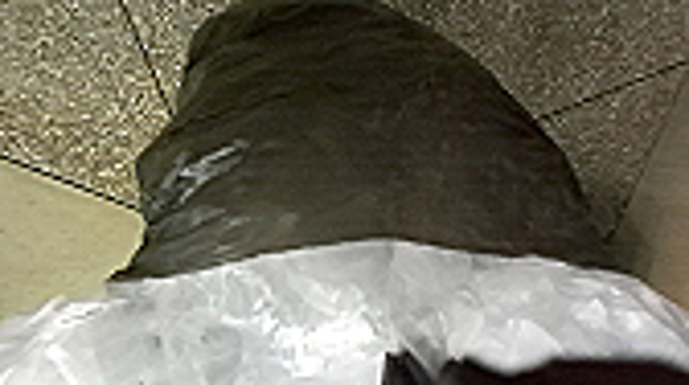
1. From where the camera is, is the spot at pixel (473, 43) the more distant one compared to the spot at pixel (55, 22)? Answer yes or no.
Yes.
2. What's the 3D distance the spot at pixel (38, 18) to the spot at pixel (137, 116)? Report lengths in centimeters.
21.4
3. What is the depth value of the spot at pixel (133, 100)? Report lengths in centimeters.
64.2
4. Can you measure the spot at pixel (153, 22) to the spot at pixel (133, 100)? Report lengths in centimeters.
13.6
